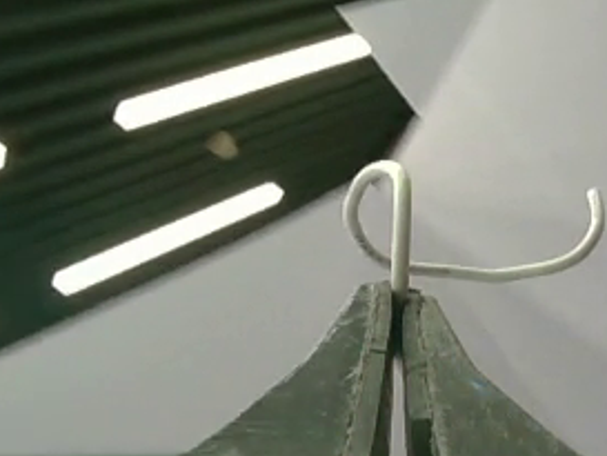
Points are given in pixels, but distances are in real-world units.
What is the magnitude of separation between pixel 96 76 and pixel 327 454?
8.265 feet

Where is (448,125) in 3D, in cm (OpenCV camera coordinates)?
(14.3, -10.1, 84.8)

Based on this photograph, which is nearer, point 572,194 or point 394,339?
point 394,339

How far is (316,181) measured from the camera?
3898 millimetres

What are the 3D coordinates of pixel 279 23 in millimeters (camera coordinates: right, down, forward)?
(-75, -679, 2907)

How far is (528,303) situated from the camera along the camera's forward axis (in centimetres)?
87.3

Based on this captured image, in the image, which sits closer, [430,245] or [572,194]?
[572,194]

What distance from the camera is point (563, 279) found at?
2.675 ft

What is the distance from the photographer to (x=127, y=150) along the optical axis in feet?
9.580

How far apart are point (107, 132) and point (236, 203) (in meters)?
0.945

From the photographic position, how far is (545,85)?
2.385ft

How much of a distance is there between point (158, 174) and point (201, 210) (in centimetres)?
40.9

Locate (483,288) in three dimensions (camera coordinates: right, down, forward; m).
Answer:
(0.193, 0.064, 0.919)

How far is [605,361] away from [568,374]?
59 millimetres

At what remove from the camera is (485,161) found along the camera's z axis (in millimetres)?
828

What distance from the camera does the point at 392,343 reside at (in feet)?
0.383

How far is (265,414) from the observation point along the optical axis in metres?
0.092

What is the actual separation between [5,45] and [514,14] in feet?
5.615

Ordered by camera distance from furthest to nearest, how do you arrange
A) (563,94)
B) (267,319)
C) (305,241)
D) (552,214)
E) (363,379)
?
(305,241)
(267,319)
(552,214)
(563,94)
(363,379)

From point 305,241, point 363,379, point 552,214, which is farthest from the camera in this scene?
point 305,241

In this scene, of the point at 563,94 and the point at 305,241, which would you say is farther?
the point at 305,241

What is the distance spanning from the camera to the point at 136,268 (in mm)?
3394

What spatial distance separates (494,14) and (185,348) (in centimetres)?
40.3
